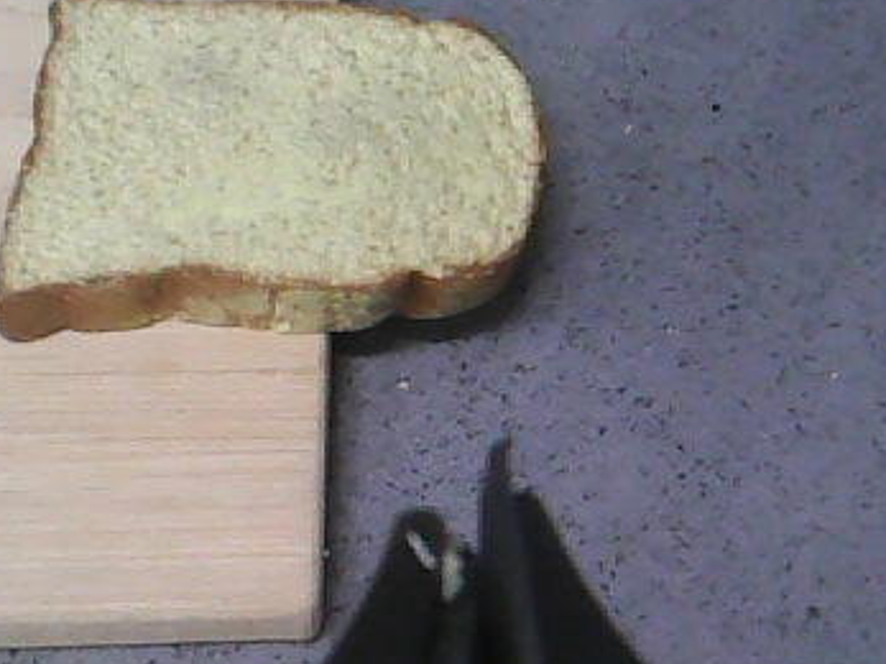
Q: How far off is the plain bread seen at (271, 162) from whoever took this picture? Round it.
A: 34 centimetres
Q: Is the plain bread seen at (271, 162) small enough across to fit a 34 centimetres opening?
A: yes
